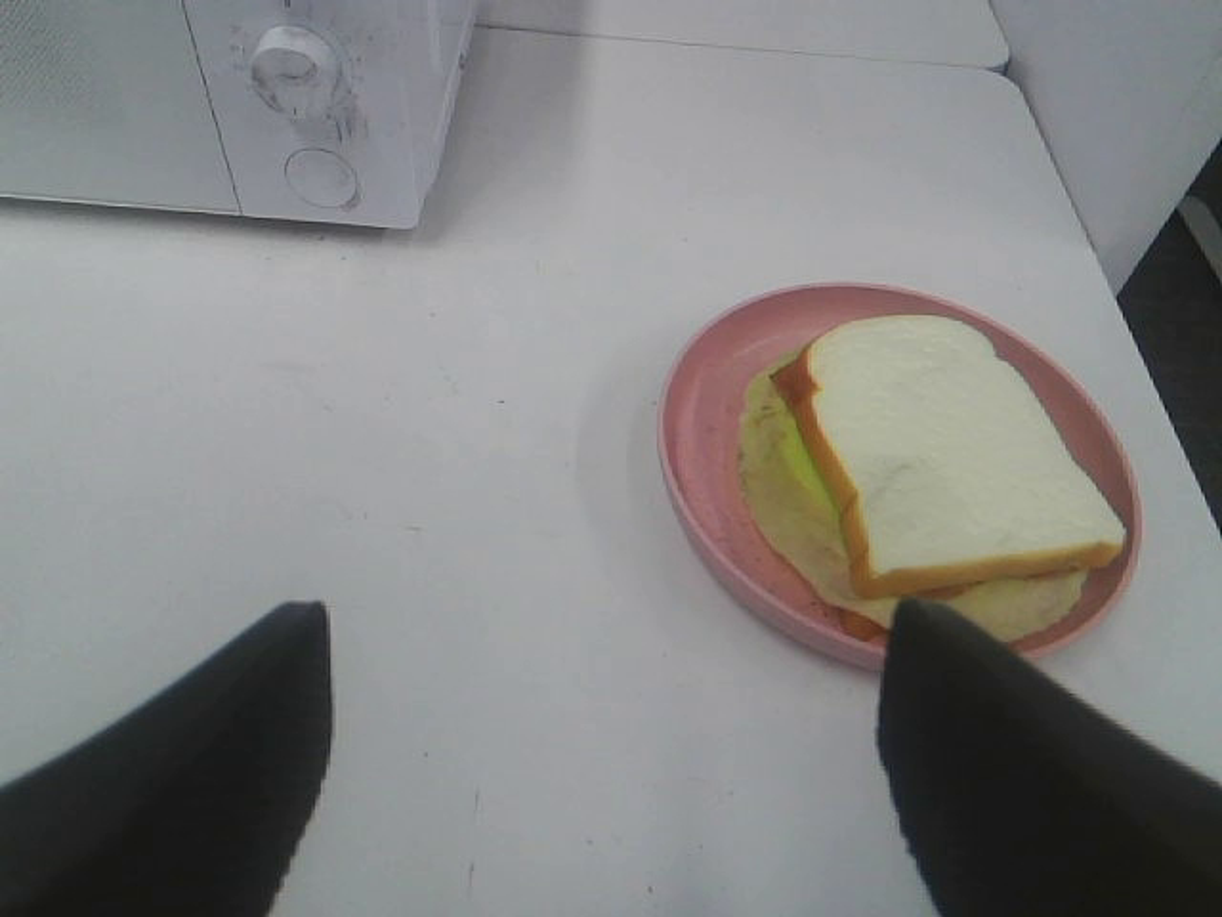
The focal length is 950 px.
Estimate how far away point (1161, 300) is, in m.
1.602
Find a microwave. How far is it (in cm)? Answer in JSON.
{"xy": [291, 109], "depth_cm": 43.9}
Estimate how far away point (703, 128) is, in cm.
62.1
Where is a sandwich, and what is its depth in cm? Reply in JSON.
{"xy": [905, 467], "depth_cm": 38.7}
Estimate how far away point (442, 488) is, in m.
0.428
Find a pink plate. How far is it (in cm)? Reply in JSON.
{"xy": [770, 325], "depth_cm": 47.9}
